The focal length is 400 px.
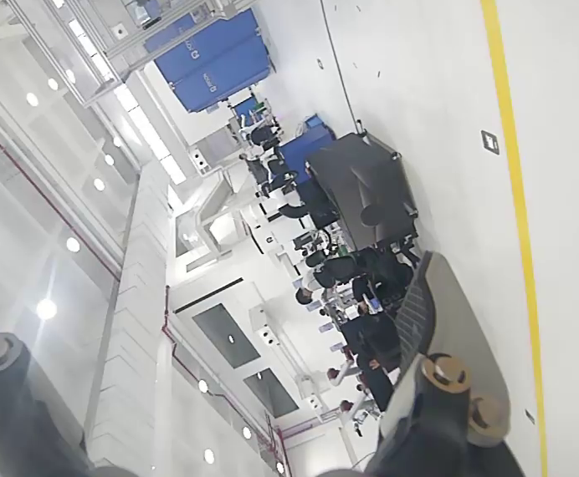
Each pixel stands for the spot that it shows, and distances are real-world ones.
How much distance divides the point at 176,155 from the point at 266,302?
10.923 feet

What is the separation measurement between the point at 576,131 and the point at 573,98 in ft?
0.392

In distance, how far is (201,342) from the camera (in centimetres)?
711.9

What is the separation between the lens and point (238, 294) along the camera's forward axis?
695.6 cm

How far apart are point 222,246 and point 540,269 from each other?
5.377 m

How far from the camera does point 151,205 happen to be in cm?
747.6

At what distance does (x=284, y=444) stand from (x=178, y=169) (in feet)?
19.869

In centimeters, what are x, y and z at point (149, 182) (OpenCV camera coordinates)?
(-277.1, -111.8, 759.9)

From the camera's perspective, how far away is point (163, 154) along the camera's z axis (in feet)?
24.795

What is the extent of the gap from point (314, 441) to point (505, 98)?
7913 millimetres

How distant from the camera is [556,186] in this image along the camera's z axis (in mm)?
1626

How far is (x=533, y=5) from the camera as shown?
130.4 centimetres

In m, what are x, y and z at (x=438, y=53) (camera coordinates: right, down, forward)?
(0.707, -0.879, 1.970)

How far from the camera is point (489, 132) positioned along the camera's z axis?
6.259ft

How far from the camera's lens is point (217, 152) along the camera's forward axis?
7.477 metres

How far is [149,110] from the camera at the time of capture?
7092mm

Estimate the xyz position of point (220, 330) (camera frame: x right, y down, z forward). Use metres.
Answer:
(-1.269, 1.700, 7.245)
